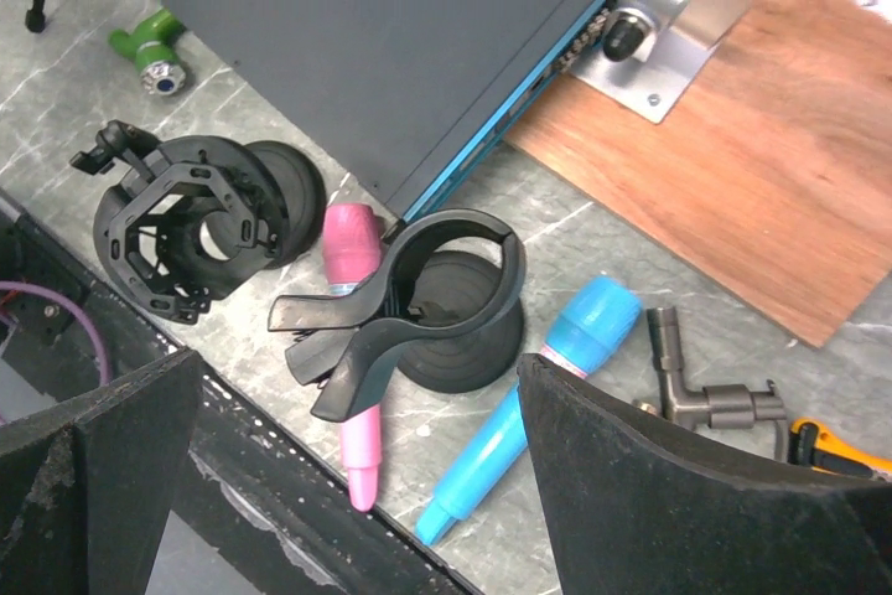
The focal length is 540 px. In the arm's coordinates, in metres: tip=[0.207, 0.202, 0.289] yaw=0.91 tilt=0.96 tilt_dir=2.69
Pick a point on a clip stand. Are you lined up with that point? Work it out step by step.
Clip stand: at (406, 304)
Going straight down, the gripper lands at: (397, 355)
Gap right in the picture ≈ -0.002 m
Gap up in the picture ≈ 0.019 m
Picture right, in the arm's axes = (cos(yaw), sin(yaw)) = (cos(0.91), sin(0.91)) = (0.614, 0.790)
Picture up, in the arm's axes = (-sin(yaw), cos(yaw)) = (-0.790, 0.614)
Move = gap right × picture right + gap up × picture up = -0.002 × (0.614, 0.790) + 0.019 × (-0.790, 0.614) = (-0.016, 0.010) m
Target = tip + move = (0.207, 0.202) + (-0.016, 0.010) = (0.191, 0.212) m
Length of the move = √((-0.016)² + 0.010²) = 0.019 m
Lined up (within 0.02 m)? 0.019 < 0.02, so yes
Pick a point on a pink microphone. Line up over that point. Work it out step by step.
Pink microphone: at (352, 248)
Going straight down, the gripper lands at: (397, 355)
Gap right in the picture ≈ -0.084 m
Gap up in the picture ≈ 0.069 m
Picture right, in the arm's axes = (cos(yaw), sin(yaw)) = (cos(0.91), sin(0.91)) = (0.614, 0.790)
Picture up, in the arm's axes = (-sin(yaw), cos(yaw)) = (-0.790, 0.614)
Move = gap right × picture right + gap up × picture up = -0.084 × (0.614, 0.790) + 0.069 × (-0.790, 0.614) = (-0.106, -0.024) m
Target = tip + move = (0.207, 0.202) + (-0.106, -0.024) = (0.101, 0.178) m
Length of the move = √((-0.106)² + (-0.024)²) = 0.109 m
Lined up before the move (within 0.02 m)? 0.109 ≥ 0.02, so no
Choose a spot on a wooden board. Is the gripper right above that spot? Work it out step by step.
Wooden board: at (735, 187)
Going straight down, the gripper lands at: (397, 355)
Gap right in the picture ≈ 0.180 m
Gap up in the picture ≈ 0.106 m
Picture right, in the arm's axes = (cos(yaw), sin(yaw)) = (cos(0.91), sin(0.91)) = (0.614, 0.790)
Picture up, in the arm's axes = (-sin(yaw), cos(yaw)) = (-0.790, 0.614)
Move = gap right × picture right + gap up × picture up = 0.180 × (0.614, 0.790) + 0.106 × (-0.790, 0.614) = (0.027, 0.207) m
Target = tip + move = (0.207, 0.202) + (0.027, 0.207) = (0.234, 0.409) m
Length of the move = √(0.027² + 0.207²) = 0.209 m
Lined up (within 0.02 m)? 0.209 ≥ 0.02, so no
